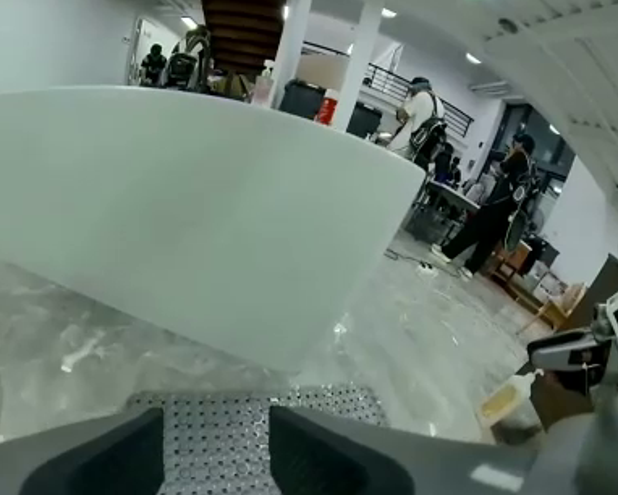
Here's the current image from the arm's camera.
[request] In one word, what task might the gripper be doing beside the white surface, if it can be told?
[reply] Unclear
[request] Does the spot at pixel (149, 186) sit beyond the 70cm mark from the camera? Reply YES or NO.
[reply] NO
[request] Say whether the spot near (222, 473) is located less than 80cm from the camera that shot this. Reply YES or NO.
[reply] YES
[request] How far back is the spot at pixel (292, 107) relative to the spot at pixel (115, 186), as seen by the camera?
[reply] Something like 278.4cm.
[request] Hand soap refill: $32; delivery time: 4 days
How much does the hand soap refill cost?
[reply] 32 dollars
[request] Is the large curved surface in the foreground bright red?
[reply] No, it's white.
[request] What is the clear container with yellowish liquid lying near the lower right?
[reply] It looks like a plastic bottle.
